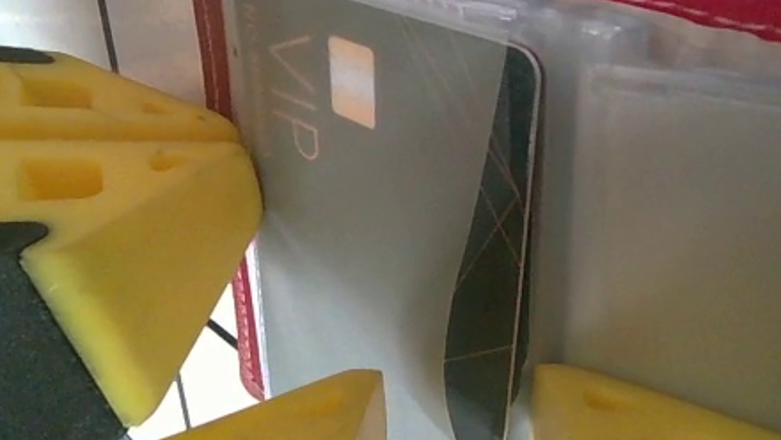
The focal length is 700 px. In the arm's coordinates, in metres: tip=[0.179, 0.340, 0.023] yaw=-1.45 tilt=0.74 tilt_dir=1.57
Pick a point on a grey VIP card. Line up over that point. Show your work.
Grey VIP card: pixel (373, 226)
Going straight down, the gripper lands at: (474, 390)
Offset right in the picture ≈ -0.019 m
Offset up in the picture ≈ 0.018 m
Picture right, in the arm's axes = (cos(yaw), sin(yaw)) = (cos(-1.45), sin(-1.45)) = (0.121, -0.993)
Picture up, in the arm's axes = (-sin(yaw), cos(yaw)) = (0.993, 0.121)
Move = offset right × picture right + offset up × picture up = -0.019 × (0.121, -0.993) + 0.018 × (0.993, 0.121) = (0.016, 0.021) m
Goal = tip + move = (0.179, 0.340) + (0.016, 0.021) = (0.195, 0.361) m
Distance to move = √(0.016² + 0.021²) = 0.026 m
Lined up before moving (within 0.02 m)? 0.026 ≥ 0.02, so no
